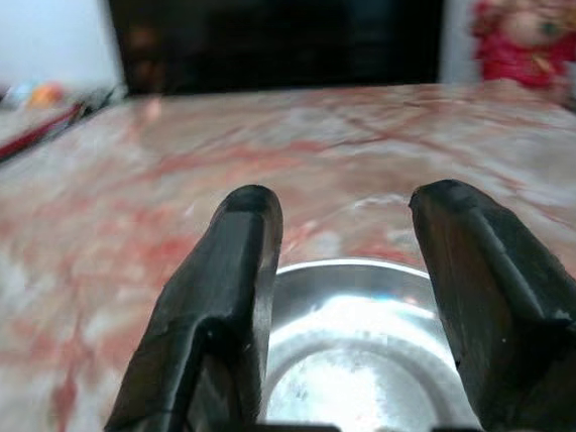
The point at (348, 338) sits 24.4 cm from the camera.
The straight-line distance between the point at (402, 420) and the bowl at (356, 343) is 4.9 cm.
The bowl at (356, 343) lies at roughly 24.2 cm from the camera.
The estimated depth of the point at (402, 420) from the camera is 20.4 cm.
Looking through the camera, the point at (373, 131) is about 66.4 cm away.
